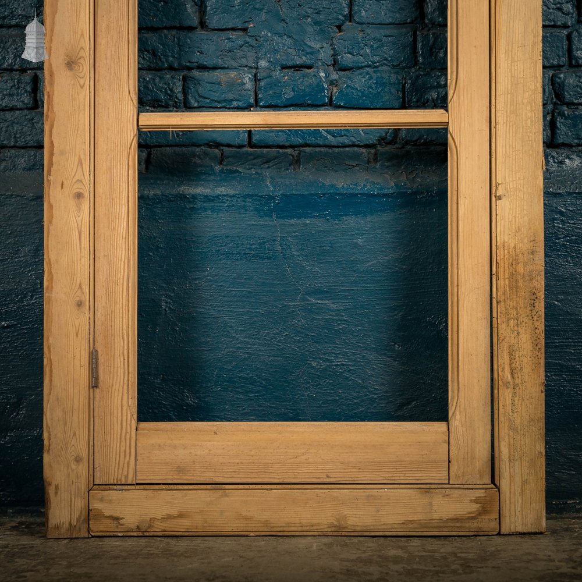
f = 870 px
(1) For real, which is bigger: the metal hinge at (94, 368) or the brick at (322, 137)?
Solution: the brick
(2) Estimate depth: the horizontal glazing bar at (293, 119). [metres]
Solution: 1.23 meters
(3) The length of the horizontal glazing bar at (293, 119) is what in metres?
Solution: 0.44 meters
